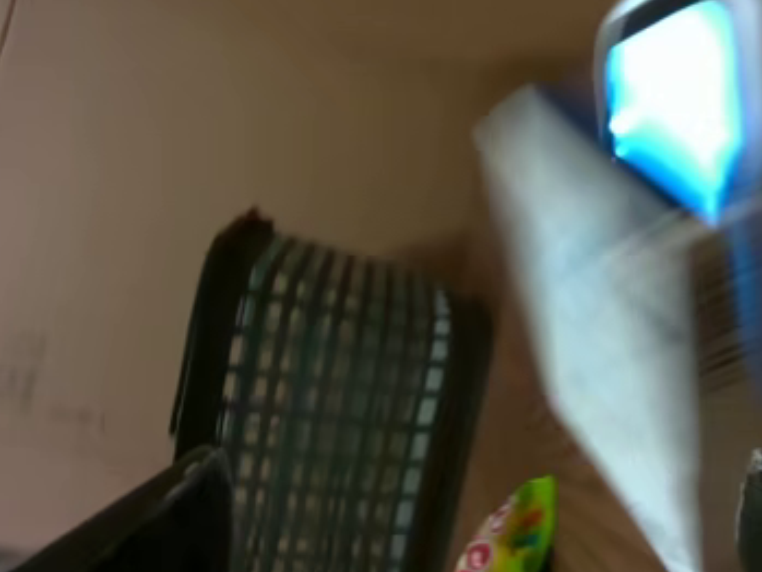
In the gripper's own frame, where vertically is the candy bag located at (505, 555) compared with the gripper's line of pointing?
Down by 27.8 cm.
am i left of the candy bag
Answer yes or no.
Yes.
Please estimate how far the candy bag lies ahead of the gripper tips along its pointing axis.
22.6 cm.
